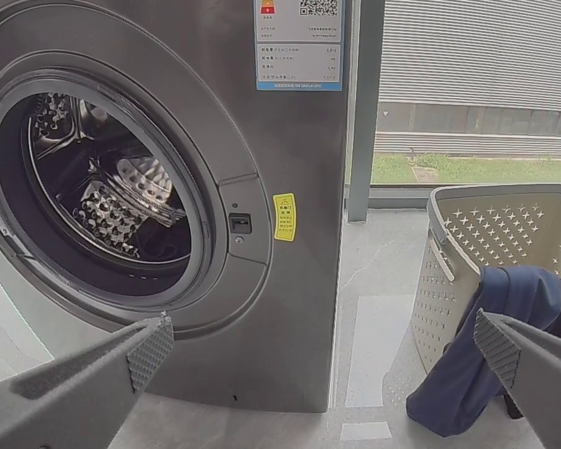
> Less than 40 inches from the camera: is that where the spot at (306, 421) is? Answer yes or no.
yes
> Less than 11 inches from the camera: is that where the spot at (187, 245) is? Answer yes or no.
no
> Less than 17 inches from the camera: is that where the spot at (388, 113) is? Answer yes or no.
no
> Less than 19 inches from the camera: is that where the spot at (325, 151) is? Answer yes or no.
yes
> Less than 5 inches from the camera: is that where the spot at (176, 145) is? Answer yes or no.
no
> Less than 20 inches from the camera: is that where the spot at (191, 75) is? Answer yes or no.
yes
